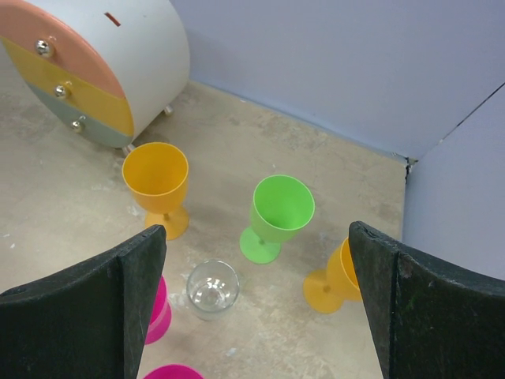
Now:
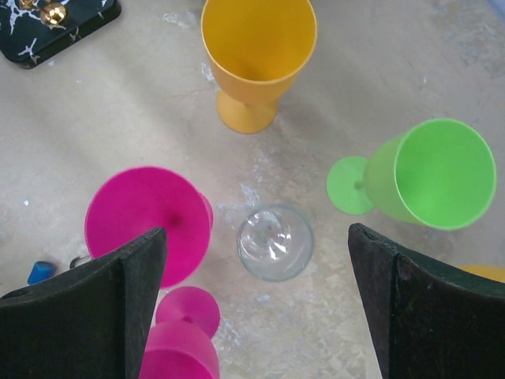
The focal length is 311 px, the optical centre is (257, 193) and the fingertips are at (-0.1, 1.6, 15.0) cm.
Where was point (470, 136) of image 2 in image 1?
[289, 179]
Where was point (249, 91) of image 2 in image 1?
[163, 201]
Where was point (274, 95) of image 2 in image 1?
[177, 200]
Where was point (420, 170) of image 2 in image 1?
[283, 209]
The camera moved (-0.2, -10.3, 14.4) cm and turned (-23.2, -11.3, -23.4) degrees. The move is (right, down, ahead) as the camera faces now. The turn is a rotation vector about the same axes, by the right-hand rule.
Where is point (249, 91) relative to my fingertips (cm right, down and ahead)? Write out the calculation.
In image 1: (163, 201)
Lens distortion: small
Corrected for the turn = (163, 201) rotated by (23.2, 11.3, 23.4) degrees = (252, 46)
Parallax in y = 46 - 91 = -45 px
Pixels from centre = 46 - 193 = -147 px
Depth = (focal length * move down - pixels from centre * move ahead) / parallax = (311 * (-10.3) - (-147) * 14.4) / (-45) = (-3203.3 - (-2116.8)) / (-45) = -1086.5 / (-45) = 24.1 cm
Right of the camera = (x - centre x) * depth / focal length = (249 - 257) * 24.1 / 311 = -0.6 cm
Down from the camera = (y - centre y) * depth / focal length = (91 - 193) * 24.1 / 311 = -7.9 cm
Offset = (right, down, depth) - fingertips = (-0.6, -7.9, 24.1) - (-0.1, 1.6, 15.0) = (-0.5, -9.5, 9.1) cm
Between the fingers? no
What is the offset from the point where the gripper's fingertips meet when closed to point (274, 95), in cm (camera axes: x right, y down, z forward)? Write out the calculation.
In image 1: (177, 200)
Lens distortion: small
Corrected for the turn = (177, 200) rotated by (23.2, 11.3, 23.4) degrees = (266, 50)
Parallax in y = 50 - 95 = -45 px
Pixels from centre = 50 - 193 = -143 px
Depth = (focal length * move down - pixels from centre * move ahead) / parallax = (311 * (-10.3) - (-143) * 14.4) / (-45) = (-3203.3 - (-2059.2)) / (-45) = -1144.1 / (-45) = 25.4 cm
Right of the camera = (x - centre x) * depth / focal length = (274 - 257) * 25.4 / 311 = 1.4 cm
Down from the camera = (y - centre y) * depth / focal length = (95 - 193) * 25.4 / 311 = -8.0 cm
Offset = (right, down, depth) - fingertips = (1.4, -8.0, 25.4) - (-0.1, 1.6, 15.0) = (1.5, -9.6, 10.4) cm
Between the fingers? no
